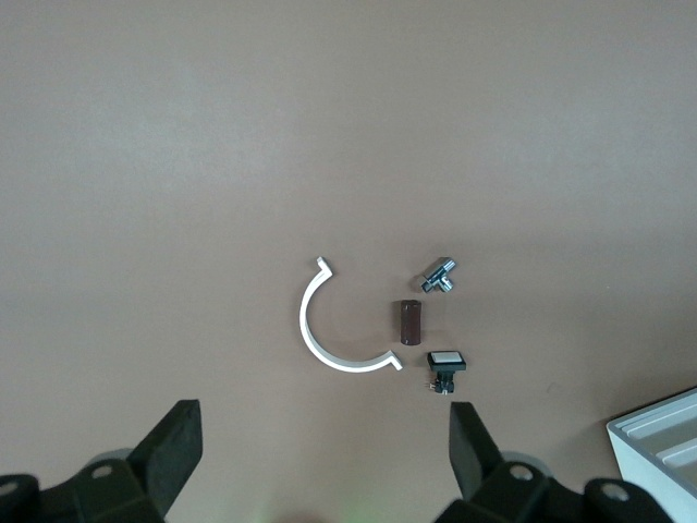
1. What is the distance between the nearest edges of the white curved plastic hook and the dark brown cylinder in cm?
2.1 cm
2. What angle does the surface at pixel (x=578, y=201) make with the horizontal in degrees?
0°
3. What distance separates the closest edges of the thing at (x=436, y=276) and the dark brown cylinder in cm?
1.7 cm
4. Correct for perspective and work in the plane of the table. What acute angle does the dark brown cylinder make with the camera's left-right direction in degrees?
89°
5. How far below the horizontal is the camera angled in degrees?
80°
